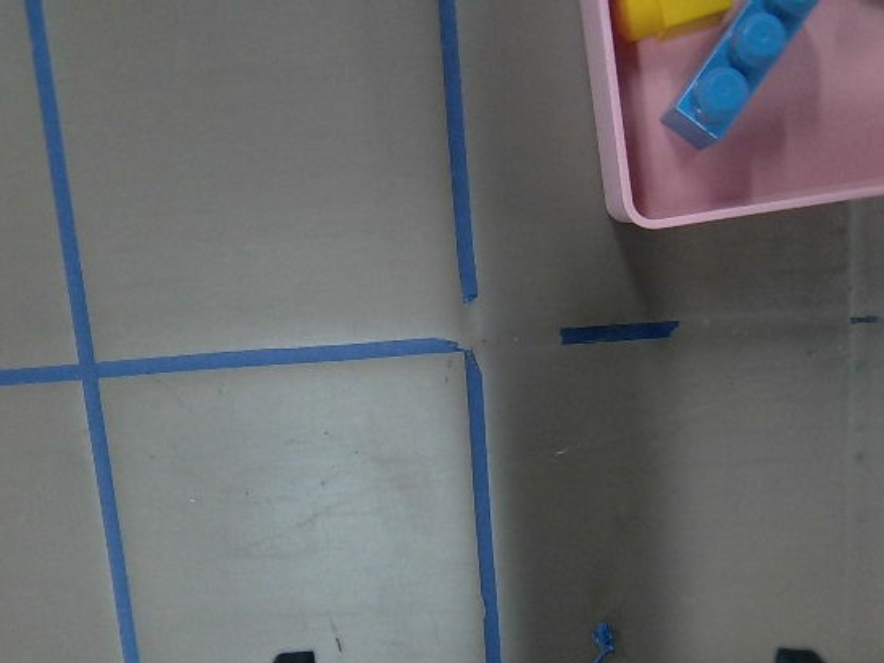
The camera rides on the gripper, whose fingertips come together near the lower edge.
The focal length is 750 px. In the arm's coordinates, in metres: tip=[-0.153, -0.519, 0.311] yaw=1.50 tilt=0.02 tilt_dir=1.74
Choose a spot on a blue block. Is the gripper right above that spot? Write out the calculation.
Blue block: at (715, 97)
Spot straight below the gripper: (504, 427)
Error right in the picture ~ 0.112 m
Error up in the picture ~ 0.180 m
Picture right, in the arm's axes = (cos(yaw), sin(yaw)) = (cos(1.50), sin(1.50)) = (0.071, 0.997)
Picture up, in the arm's axes = (-sin(yaw), cos(yaw)) = (-0.997, 0.071)
Move = error right * picture right + error up * picture up = 0.112 * (0.071, 0.997) + 0.180 * (-0.997, 0.071) = (-0.172, 0.124) m
New position = tip + move = (-0.153, -0.519) + (-0.172, 0.124) = (-0.325, -0.395) m
Length of the move = sqrt((-0.172)**2 + 0.124**2) = 0.212 m
Lined up (within 0.02 m)? 0.212 >= 0.02, so no
